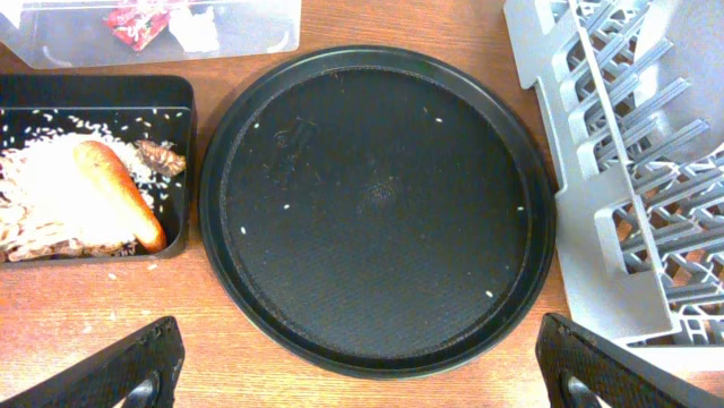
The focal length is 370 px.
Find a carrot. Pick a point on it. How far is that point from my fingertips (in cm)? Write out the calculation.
Where the fingertips would meet: pixel (359, 335), depth ≈ 9.5 cm
Carrot: pixel (113, 189), depth ≈ 32.6 cm
Ahead = object depth - fingertip depth = 32.6 - 9.5 = 23.1 cm
Right of the fingertips ≈ -22.2 cm
Down from the fingertips ≈ -4.7 cm
Distance = √(ahead² + right² + down²) = √(23.1² + (-22.2)² + (-4.7)²) = 32.4 cm
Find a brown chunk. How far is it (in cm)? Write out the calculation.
Pixel: (161, 158)
Edges: (138, 148), (183, 170)
Apparent size = √((183 - 138)² + (170 - 148)²) = 50 px
Real size ≈ 4.8 cm
Distance = focal length · real size / apparent size = 370 · 4.8 / 50 = 35.5 cm
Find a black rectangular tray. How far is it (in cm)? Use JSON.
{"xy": [97, 83], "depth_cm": 36.2}
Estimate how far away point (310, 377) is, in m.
0.319
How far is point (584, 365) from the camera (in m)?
0.076
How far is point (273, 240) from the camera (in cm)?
35.5
